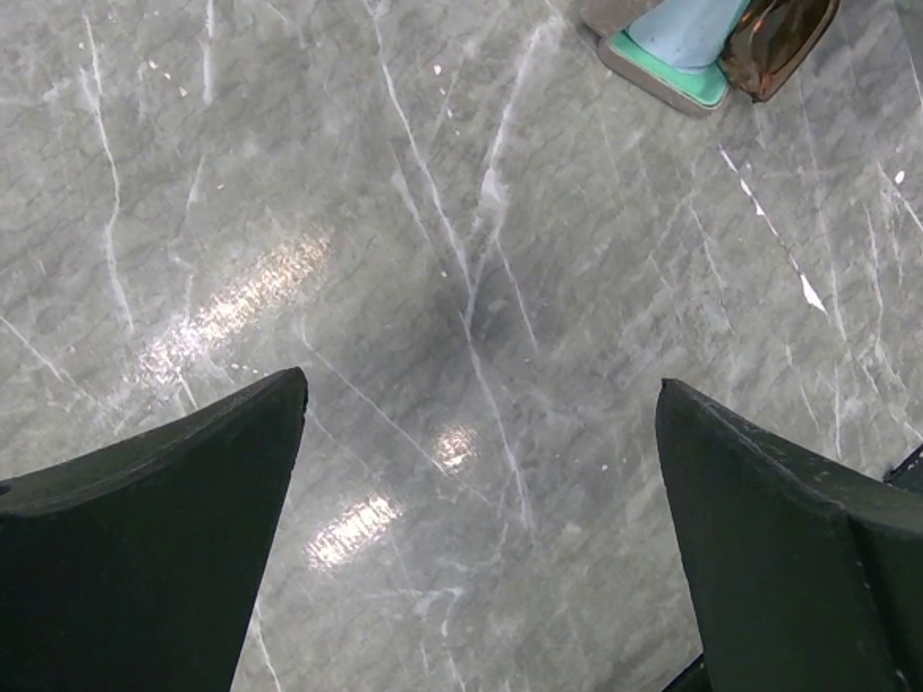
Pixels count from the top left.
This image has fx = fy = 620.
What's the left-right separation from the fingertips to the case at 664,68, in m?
0.082 m to the right
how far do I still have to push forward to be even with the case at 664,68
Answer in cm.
20.7 cm
